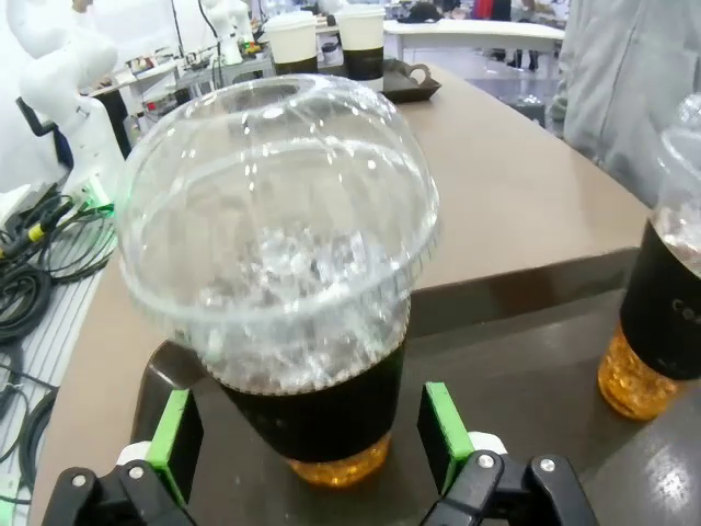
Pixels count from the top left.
closer to viewer the surface at column 656, row 362 vs the surface at column 100, row 145:
The surface at column 656, row 362
closer to viewer the surface at column 84, row 150 vs the surface at column 16, row 156:
The surface at column 84, row 150
closer to viewer the surface at column 461, row 228 vs the surface at column 179, row 465:
The surface at column 179, row 465
